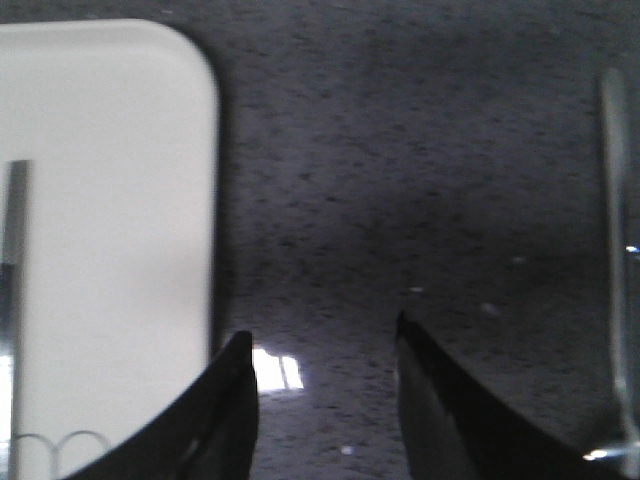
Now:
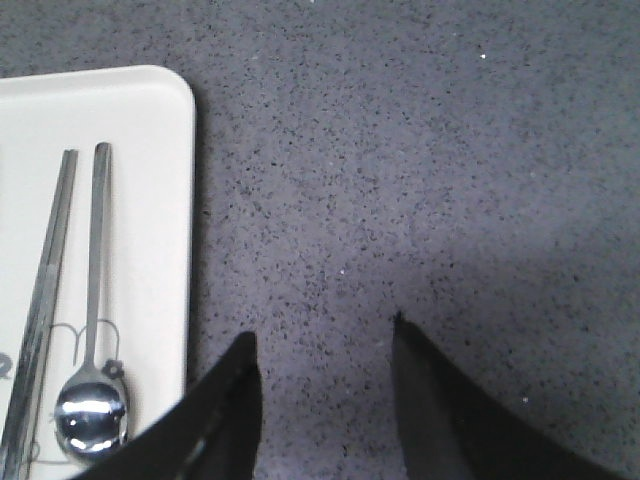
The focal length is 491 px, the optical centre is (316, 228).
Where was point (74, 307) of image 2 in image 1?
[56, 408]
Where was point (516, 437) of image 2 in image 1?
on the gripper
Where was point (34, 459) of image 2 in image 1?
out of view
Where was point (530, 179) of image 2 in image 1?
out of view
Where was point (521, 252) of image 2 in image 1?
out of view
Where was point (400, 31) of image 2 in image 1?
out of view
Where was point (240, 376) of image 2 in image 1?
on the gripper
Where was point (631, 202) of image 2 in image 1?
out of view
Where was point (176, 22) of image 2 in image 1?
out of view
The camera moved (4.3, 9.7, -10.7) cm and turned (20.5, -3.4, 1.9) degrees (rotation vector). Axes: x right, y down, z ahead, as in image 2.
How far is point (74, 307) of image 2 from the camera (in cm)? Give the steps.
Same point in image 1: (56, 408)
Lens distortion: small
Corrected for the turn = (56, 408) rotated by (-20.5, 3.4, -1.9) degrees = (47, 649)
Disparity in y = 649 − 307 = 342 px
Pixels from centre = 649 − 228 = 421 px
Depth = (focal length × move down − pixels from centre × move ahead) / disparity = (491 × 9.7 − 421 × (-10.7)) / 342 = (4762.7 − (-4504.7)) / 342 = 9267.4 / 342 = 27.1 cm
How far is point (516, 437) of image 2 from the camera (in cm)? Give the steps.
Same point in image 1: it moves with the camera, so can't triangulate
Depth by eye ≈ 6.9 cm
